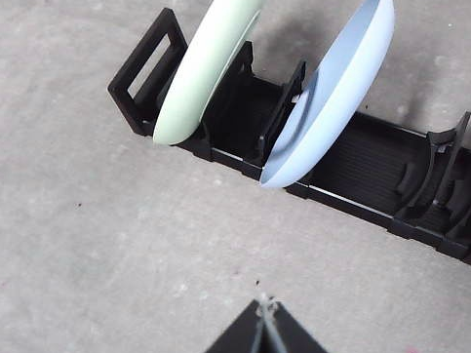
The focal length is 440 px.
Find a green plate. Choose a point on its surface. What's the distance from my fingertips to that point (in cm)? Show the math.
Where the fingertips would meet: at (268, 309), depth ≈ 13.4 cm
Green plate: at (207, 65), depth ≈ 35.2 cm
Forward = object depth − fingertip depth = 35.2 − 13.4 = 21.8 cm
Right of the fingertips ≈ -4.9 cm
Down from the fingertips ≈ -15.3 cm
Distance = √(forward² + right² + down²) = √(21.8² + (-4.9)² + (-15.3)²) = 27.1 cm
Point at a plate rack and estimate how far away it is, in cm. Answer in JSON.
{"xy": [369, 177], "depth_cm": 46.7}
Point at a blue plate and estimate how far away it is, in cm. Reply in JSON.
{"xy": [335, 90], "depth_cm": 30.5}
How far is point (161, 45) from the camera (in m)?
0.542
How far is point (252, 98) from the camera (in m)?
0.510
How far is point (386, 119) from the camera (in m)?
0.499
